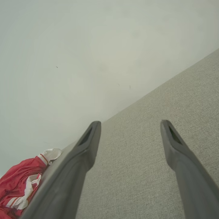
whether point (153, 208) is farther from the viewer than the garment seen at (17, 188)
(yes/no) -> no
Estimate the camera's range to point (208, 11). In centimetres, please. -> Looks like 47 centimetres.
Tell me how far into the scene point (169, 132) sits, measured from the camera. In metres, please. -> 0.09 metres.
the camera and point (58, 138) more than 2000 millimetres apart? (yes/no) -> no
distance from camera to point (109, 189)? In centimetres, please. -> Approximately 26 centimetres.
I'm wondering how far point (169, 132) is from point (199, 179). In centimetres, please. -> ~4 centimetres
